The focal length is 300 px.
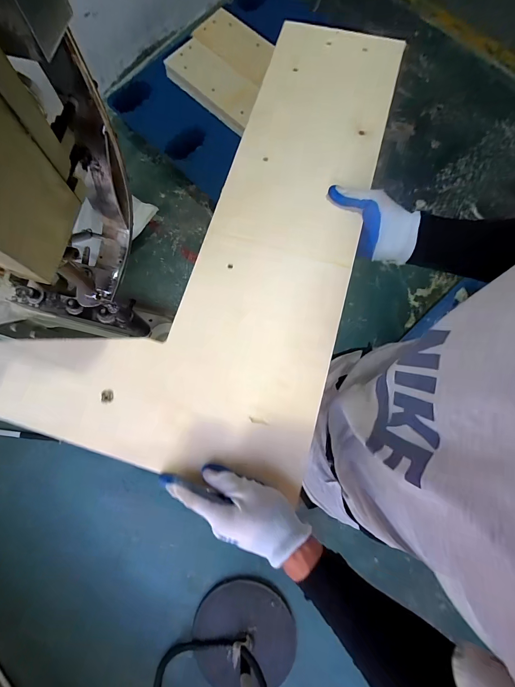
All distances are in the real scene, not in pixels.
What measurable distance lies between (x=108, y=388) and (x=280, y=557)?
0.28m

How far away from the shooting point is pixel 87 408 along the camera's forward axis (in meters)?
0.37

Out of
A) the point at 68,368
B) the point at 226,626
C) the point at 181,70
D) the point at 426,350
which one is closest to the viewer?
the point at 426,350

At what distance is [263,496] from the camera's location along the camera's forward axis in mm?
335

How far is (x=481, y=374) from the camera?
225 mm

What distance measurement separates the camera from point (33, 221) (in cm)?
20.9

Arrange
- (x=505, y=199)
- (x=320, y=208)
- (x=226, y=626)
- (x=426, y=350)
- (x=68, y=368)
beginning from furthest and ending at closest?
(x=505, y=199)
(x=226, y=626)
(x=320, y=208)
(x=68, y=368)
(x=426, y=350)

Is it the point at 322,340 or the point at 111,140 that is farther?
the point at 322,340

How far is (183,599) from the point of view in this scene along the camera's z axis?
1233mm

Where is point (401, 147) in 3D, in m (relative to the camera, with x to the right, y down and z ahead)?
(0.725, -1.023, 1.697)

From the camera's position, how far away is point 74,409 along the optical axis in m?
0.36

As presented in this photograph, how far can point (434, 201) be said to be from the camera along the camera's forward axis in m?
1.66

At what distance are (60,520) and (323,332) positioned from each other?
1.45 meters

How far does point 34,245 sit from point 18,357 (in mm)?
244

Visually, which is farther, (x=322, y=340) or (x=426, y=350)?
(x=322, y=340)

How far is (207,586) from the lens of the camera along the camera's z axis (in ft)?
4.04

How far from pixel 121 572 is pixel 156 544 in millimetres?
198

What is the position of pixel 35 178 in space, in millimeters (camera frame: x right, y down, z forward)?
(-164, -120, 205)

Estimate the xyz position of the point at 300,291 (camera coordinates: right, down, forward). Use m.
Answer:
(0.055, -0.073, 0.442)

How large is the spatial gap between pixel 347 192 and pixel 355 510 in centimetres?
46.3

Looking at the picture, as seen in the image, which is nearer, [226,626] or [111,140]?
[111,140]

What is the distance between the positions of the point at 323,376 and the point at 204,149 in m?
1.45

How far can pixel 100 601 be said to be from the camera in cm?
118.3
